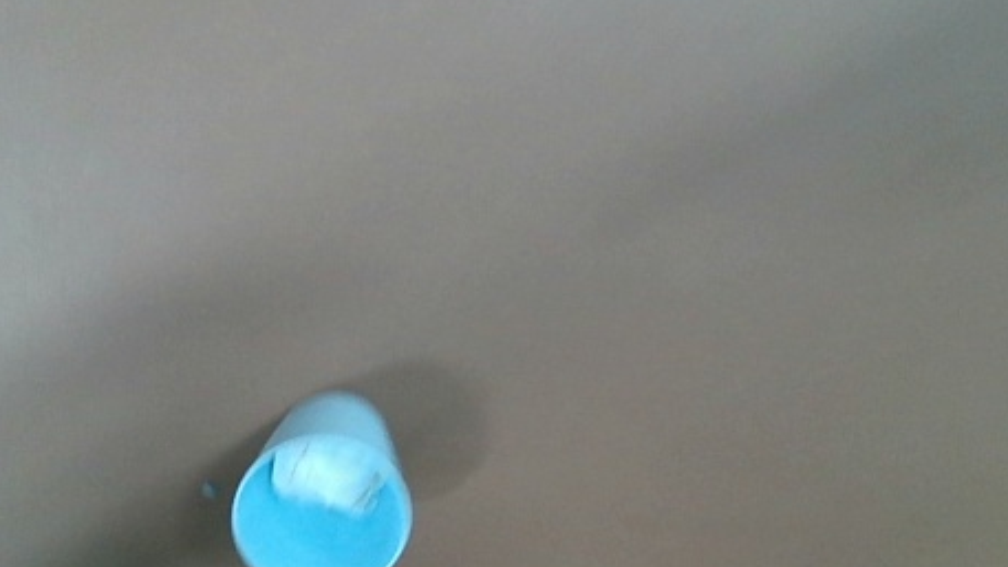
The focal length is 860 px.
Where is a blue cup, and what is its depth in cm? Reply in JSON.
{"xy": [320, 517], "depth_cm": 41.1}
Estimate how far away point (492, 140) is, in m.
0.409
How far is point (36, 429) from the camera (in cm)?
43.3
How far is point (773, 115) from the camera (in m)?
0.410
